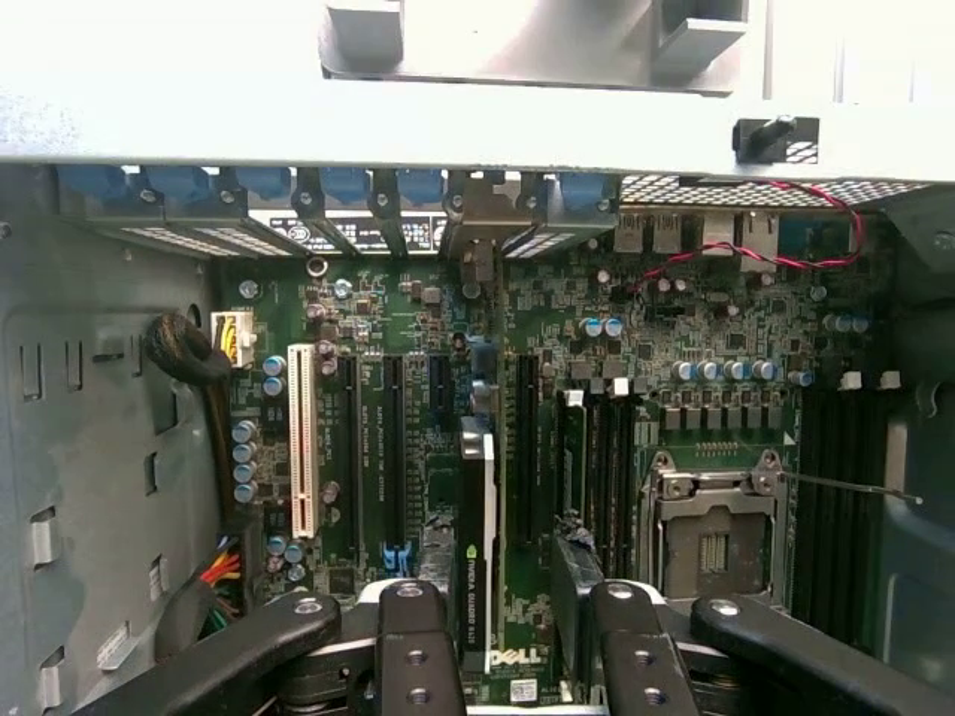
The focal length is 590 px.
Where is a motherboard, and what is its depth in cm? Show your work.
Pixel: (429, 424)
Endpoints: (236, 495), (798, 448)
Size in the image = √((798 - 236)² + (495 - 448)²) = 564 px
Actual size ≈ 27.1 cm
Depth = focal length · actual size / size in the image = 590 · 27.1 / 564 = 28.3 cm
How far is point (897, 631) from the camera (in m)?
0.294
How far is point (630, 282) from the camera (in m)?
0.277
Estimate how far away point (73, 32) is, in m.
0.261
